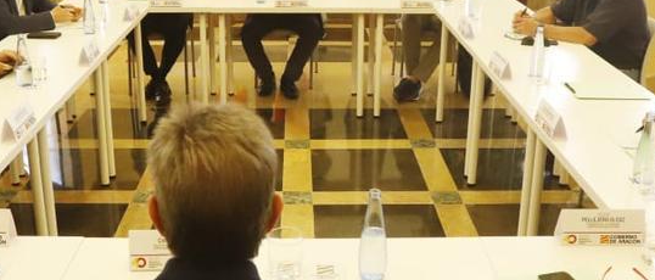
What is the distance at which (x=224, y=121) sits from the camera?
1.23 m

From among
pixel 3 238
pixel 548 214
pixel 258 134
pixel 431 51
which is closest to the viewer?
pixel 258 134

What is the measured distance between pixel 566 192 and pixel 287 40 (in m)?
3.74

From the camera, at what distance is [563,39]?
173 inches

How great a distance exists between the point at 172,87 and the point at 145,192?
77.1 inches

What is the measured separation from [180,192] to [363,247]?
84 centimetres

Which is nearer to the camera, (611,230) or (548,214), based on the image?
(611,230)

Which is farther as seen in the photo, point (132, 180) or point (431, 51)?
point (431, 51)

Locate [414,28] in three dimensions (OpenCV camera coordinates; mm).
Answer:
(587, -759, 5954)

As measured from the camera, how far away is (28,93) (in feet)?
11.1

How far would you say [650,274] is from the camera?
202 cm

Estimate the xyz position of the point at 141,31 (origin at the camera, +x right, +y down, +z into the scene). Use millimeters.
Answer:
(-1222, -715, 5637)

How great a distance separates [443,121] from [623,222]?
11.0ft

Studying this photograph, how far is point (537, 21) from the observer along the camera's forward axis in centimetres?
462

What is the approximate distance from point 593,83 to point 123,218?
2.16 meters

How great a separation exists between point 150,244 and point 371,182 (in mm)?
2638

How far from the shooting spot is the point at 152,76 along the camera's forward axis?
5.84 meters

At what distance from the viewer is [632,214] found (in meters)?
2.17

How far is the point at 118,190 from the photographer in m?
4.36

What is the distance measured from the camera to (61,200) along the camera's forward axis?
421cm

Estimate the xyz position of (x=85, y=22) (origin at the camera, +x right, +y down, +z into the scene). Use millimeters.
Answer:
(-1280, -621, 4527)

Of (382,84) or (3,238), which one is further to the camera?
(382,84)

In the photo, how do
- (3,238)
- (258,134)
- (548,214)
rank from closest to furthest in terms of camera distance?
(258,134) → (3,238) → (548,214)
